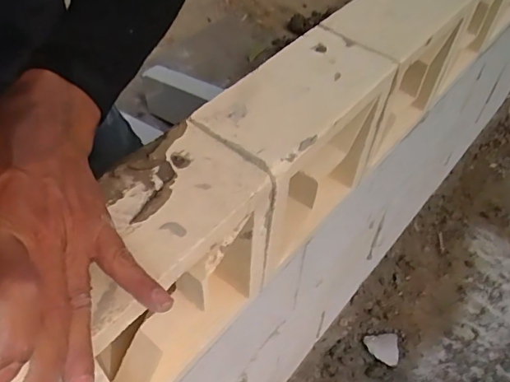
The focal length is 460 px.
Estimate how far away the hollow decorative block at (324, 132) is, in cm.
48.3
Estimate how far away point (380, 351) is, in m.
1.04
